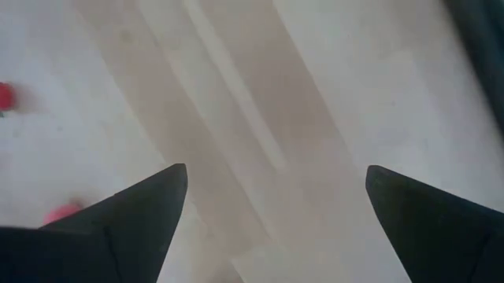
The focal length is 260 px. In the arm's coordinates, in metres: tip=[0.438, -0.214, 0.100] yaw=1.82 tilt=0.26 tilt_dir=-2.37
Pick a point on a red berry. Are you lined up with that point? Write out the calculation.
Red berry: at (8, 101)
Spot straight below the gripper: (281, 148)
Gap right in the image ≈ -0.241 m
Gap up in the image ≈ 0.039 m
Image right, in the arm's axes = (cos(yaw), sin(yaw)) = (cos(1.82), sin(1.82)) = (-0.247, 0.969)
Image up, in the arm's axes = (-sin(yaw), cos(yaw)) = (-0.969, -0.247)
Move = gap right * image right + gap up * image up = -0.241 * (-0.247, 0.969) + 0.039 * (-0.969, -0.247) = (0.022, -0.243) m
Target = tip + move = (0.438, -0.214) + (0.022, -0.243) = (0.460, -0.457) m
Distance to move = sqrt(0.022^2 + (-0.243)^2) = 0.244 m
Lined up (within 0.02 m)? 0.244 >= 0.02, so no
